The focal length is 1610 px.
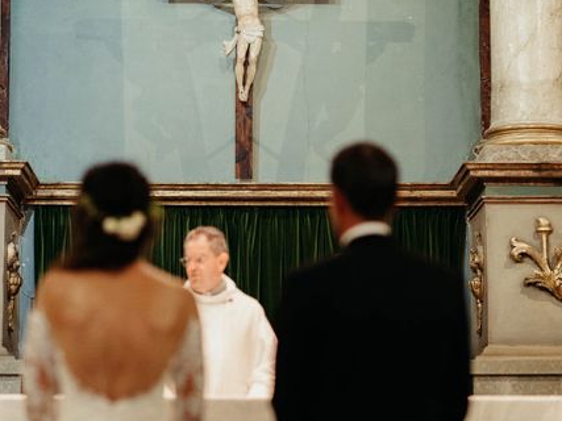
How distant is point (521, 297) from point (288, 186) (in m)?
2.17

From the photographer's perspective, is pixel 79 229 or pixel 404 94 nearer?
pixel 79 229

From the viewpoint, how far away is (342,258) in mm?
4372

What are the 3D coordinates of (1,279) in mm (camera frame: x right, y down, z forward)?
(-1723, 427, 9936)

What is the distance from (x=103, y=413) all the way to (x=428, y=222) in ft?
23.5

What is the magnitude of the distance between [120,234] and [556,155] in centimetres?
627

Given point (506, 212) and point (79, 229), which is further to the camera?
point (506, 212)

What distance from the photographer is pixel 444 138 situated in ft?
39.2

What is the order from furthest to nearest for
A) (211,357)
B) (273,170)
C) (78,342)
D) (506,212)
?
(273,170) → (506,212) → (211,357) → (78,342)

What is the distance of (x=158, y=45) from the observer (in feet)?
39.7

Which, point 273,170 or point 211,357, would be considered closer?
point 211,357

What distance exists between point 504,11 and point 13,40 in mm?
3716

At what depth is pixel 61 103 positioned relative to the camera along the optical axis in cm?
1196

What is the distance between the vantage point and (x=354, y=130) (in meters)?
12.0

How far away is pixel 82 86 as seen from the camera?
1200 centimetres

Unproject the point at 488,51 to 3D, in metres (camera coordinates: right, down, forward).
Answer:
(1.53, -1.17, 11.89)

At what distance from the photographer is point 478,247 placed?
1032 centimetres

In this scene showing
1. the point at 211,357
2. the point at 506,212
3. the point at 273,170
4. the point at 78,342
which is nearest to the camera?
the point at 78,342

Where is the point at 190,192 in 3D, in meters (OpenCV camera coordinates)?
(-0.64, -0.13, 11.39)

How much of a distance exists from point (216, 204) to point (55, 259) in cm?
120

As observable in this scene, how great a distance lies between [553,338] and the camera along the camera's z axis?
9830 mm

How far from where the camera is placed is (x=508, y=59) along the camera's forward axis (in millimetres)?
10687

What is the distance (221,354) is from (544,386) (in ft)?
7.78
